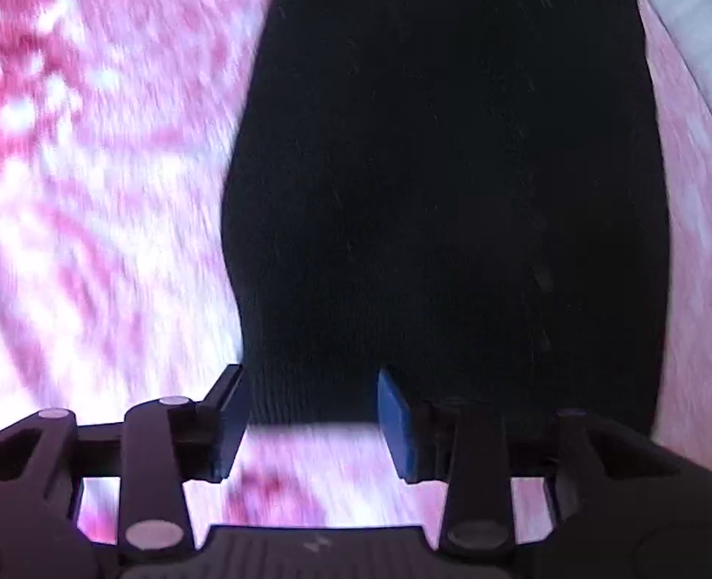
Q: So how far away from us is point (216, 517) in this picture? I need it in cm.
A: 20.8 cm
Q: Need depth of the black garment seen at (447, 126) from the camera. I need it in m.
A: 0.315 m
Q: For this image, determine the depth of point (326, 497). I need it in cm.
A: 23.4 cm
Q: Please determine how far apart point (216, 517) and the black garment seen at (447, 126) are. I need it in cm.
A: 24.1 cm
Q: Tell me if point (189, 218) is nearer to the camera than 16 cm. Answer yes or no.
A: no
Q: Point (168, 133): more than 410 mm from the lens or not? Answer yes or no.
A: no
